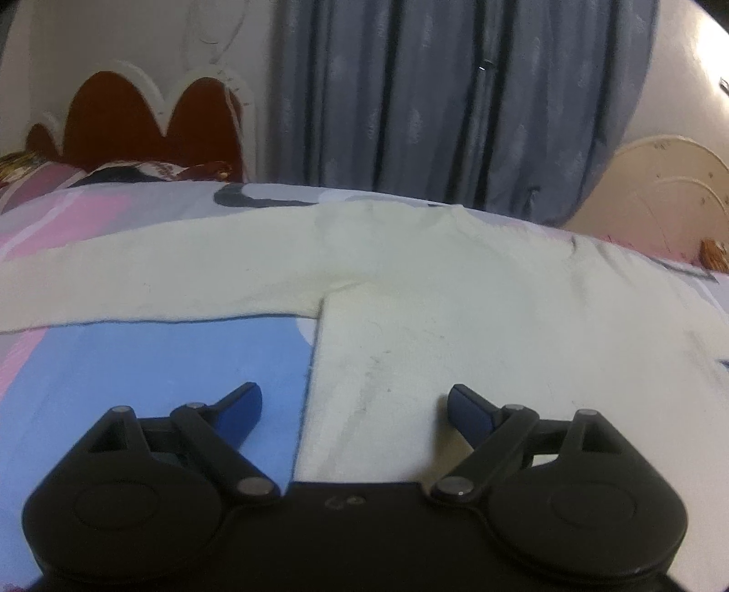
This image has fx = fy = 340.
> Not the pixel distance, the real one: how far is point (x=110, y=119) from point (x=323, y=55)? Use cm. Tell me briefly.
Around 89.3 cm, point to point.
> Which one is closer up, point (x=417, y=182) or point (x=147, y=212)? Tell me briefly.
Point (x=147, y=212), it seems.
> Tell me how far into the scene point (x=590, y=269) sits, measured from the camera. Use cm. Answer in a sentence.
It's about 28.1 cm away.
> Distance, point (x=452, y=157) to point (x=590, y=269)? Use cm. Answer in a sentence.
It comes to 99.9 cm.
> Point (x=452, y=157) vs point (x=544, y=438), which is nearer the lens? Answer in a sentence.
The closer one is point (x=544, y=438).
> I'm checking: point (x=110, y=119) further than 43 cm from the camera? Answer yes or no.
yes
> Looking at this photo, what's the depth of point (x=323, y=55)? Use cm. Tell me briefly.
Roughly 85.6 cm.
